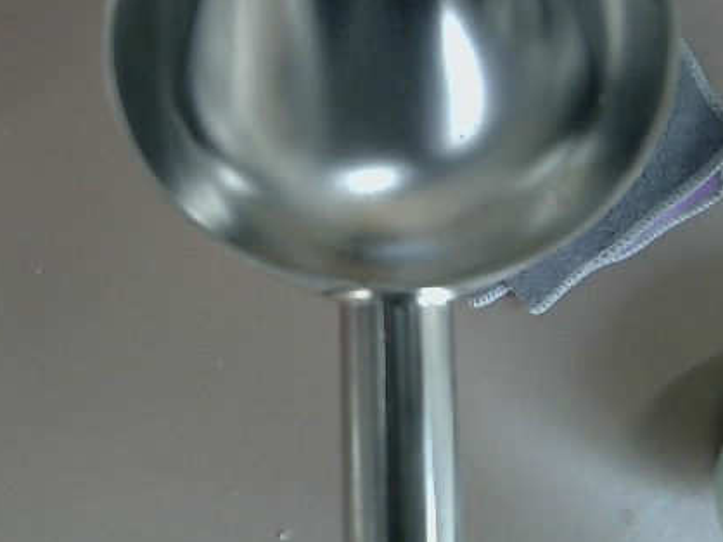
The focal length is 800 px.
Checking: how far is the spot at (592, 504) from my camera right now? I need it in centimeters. 43.9 cm.
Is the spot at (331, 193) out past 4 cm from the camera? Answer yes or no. Yes.
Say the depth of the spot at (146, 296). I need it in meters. 0.339 m.
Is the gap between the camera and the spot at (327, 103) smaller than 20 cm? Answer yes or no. Yes.
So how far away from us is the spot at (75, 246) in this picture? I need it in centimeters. 32.4 cm.
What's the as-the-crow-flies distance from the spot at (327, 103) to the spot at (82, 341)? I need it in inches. 10.8 in.
